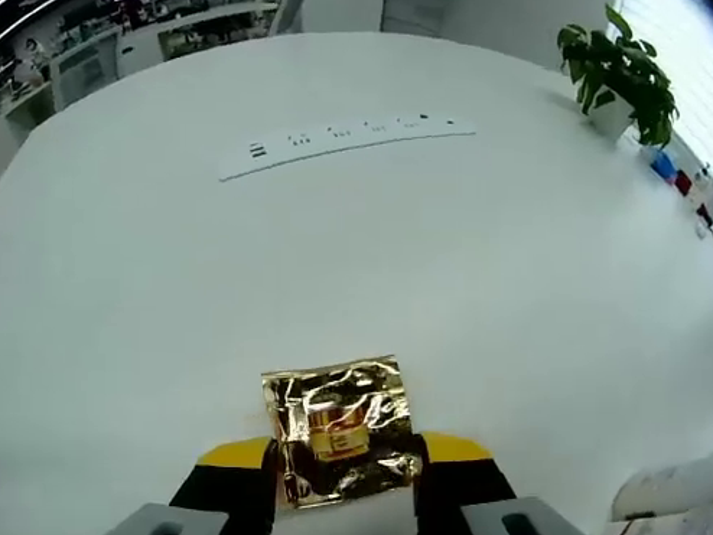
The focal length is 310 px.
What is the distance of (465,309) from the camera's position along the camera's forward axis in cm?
18.9

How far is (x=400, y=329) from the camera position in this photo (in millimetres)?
176

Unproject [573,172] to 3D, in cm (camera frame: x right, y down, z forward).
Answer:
(31.1, -14.2, 33.8)

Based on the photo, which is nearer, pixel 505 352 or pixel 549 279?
pixel 505 352

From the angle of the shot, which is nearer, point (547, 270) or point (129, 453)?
point (129, 453)

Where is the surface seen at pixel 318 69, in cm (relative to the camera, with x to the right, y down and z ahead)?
(-5.3, -32.7, 42.3)

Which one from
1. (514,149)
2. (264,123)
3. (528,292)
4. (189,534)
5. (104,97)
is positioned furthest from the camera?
(104,97)

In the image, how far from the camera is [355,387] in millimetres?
123

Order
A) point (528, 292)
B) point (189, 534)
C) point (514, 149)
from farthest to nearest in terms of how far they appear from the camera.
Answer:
point (514, 149) → point (528, 292) → point (189, 534)

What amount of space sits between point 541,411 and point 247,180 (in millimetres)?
281

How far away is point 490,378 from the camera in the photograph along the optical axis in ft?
0.535

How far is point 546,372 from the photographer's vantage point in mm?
168

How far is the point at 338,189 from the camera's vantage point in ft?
0.792

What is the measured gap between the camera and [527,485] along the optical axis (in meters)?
0.125

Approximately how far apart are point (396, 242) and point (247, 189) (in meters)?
0.127

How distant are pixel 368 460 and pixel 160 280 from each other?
0.173m

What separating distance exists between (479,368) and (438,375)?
1.13 inches

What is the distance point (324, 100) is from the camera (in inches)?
13.56

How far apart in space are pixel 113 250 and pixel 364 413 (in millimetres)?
225

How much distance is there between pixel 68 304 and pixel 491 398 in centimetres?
30.8

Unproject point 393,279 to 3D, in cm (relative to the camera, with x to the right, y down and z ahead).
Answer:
(2.4, 0.7, 19.6)

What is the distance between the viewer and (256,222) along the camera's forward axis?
213 mm

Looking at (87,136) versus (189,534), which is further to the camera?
(87,136)
